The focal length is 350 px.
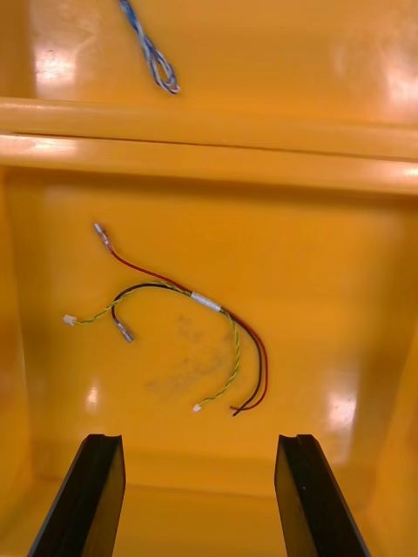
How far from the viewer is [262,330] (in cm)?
25.8

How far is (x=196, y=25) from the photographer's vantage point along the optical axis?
0.203 metres

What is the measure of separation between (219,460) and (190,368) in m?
0.094

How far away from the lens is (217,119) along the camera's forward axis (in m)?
0.162

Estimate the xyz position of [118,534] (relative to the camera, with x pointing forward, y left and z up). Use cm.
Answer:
(27.0, 6.6, -20.4)

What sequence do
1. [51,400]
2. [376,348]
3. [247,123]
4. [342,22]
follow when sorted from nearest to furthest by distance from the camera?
[247,123] < [342,22] < [376,348] < [51,400]

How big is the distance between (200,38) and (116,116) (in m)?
0.089

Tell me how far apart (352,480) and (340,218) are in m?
0.230

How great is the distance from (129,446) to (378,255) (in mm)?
252

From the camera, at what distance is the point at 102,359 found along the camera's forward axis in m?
0.271

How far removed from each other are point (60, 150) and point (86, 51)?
3.48 inches

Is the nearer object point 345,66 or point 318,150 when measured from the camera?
point 318,150

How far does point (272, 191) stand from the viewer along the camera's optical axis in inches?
9.04

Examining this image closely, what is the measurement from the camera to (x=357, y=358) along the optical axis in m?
0.262

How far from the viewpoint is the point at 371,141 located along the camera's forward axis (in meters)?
0.160

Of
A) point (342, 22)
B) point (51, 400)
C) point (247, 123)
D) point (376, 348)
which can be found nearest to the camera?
point (247, 123)

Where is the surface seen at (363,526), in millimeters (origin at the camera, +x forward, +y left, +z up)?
(286, -136, -210)

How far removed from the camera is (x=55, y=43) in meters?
0.208

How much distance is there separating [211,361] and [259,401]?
5.2cm

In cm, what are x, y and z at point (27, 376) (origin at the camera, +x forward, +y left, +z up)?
(27.9, 14.2, -8.0)

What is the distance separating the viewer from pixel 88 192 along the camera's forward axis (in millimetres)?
234

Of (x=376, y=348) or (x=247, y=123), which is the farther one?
(x=376, y=348)
